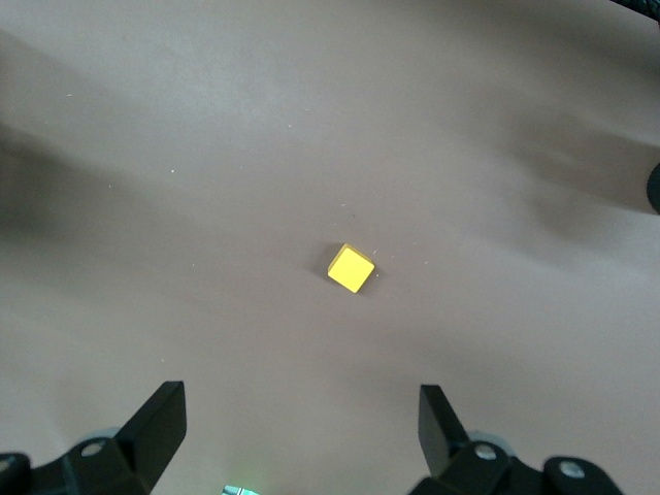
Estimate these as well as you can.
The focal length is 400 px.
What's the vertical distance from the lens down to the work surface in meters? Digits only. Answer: 0.615
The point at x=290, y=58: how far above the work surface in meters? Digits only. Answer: 0.000
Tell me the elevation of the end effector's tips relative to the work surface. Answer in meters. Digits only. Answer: 0.462
